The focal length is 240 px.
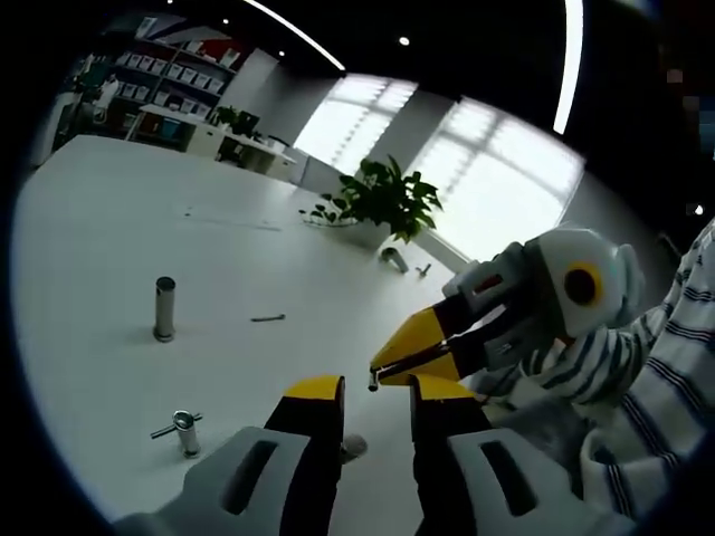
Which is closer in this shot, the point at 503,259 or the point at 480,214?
the point at 503,259

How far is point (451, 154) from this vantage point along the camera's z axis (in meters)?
2.396

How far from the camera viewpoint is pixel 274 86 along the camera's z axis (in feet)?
12.355

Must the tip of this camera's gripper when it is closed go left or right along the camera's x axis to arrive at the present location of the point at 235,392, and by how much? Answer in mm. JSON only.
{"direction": "left", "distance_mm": 132}

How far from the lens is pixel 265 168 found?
2735 mm

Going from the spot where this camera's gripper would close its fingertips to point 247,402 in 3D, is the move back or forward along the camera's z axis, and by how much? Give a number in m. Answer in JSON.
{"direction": "forward", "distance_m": 0.057}

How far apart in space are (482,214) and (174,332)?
259.3 centimetres

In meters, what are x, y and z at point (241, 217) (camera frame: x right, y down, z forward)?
(-0.314, -0.134, 0.492)

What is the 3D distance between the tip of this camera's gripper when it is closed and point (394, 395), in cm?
21.6

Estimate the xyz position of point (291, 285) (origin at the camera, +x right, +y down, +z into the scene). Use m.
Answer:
(-0.141, 0.020, 0.389)

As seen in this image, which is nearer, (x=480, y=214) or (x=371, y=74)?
(x=480, y=214)

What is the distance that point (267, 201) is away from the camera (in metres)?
0.699

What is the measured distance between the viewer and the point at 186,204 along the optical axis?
14.59 inches

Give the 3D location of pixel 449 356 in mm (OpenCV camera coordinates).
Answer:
(45, 49, 129)

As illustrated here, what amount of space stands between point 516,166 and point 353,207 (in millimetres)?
2224

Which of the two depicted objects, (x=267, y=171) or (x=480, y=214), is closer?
(x=480, y=214)

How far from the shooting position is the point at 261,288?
33.1 centimetres

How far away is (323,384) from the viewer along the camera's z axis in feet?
0.310

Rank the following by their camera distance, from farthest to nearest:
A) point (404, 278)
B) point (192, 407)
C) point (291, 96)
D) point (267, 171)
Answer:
point (291, 96), point (267, 171), point (404, 278), point (192, 407)

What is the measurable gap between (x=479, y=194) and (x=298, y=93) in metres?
4.303

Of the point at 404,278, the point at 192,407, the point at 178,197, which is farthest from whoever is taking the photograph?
the point at 404,278

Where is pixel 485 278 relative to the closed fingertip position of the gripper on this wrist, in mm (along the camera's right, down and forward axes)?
(69, -55, 27)

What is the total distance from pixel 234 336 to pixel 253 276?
5.38 inches

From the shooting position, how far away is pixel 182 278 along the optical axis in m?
0.235

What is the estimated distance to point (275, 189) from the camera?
0.905 m

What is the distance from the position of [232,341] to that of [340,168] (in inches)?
134.72

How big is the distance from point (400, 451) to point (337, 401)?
0.208 metres
